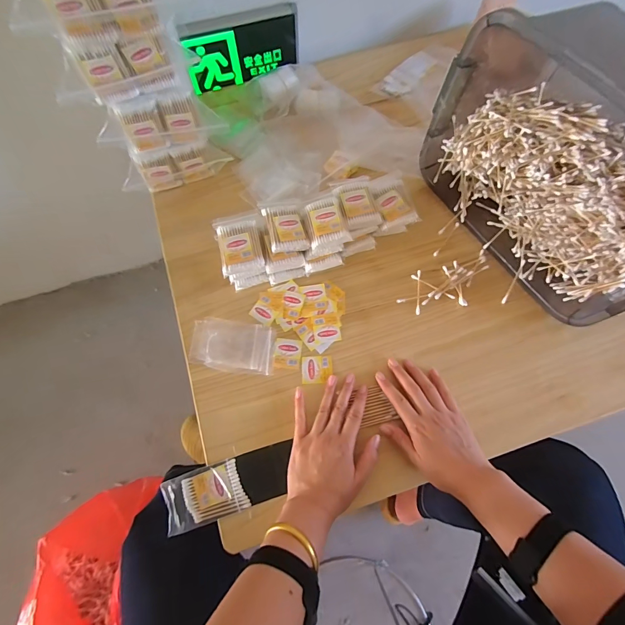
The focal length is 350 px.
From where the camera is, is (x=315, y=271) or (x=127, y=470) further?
(x=127, y=470)

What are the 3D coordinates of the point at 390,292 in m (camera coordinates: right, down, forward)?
(0.119, -0.030, 0.542)

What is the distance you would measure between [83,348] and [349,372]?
2.919 feet

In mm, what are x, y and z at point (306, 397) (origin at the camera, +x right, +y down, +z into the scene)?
(-9, 118, 491)

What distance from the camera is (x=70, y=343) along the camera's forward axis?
103.7cm

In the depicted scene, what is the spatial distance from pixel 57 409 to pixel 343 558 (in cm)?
87.3

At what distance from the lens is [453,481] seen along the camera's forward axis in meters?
0.402

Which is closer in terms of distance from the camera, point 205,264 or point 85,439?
point 205,264

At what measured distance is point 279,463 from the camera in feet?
1.519

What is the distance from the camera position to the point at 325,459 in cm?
43.5

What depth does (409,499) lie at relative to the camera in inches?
30.26

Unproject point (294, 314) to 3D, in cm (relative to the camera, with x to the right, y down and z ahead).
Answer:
(-2.6, 0.3, 53.3)

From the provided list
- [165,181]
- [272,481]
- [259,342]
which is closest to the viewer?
[272,481]

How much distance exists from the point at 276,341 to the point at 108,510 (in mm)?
553

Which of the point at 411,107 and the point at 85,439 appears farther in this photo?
the point at 85,439

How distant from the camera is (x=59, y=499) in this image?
86.8 centimetres

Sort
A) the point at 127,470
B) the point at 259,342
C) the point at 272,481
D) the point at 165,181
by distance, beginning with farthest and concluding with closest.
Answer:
the point at 127,470 → the point at 165,181 → the point at 259,342 → the point at 272,481

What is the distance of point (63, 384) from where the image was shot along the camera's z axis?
3.337ft

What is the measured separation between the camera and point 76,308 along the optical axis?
1039 mm

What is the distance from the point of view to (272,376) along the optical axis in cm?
50.0

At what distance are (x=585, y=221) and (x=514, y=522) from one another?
1.374ft

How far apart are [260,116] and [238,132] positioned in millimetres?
56

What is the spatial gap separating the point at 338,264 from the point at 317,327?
3.95 inches
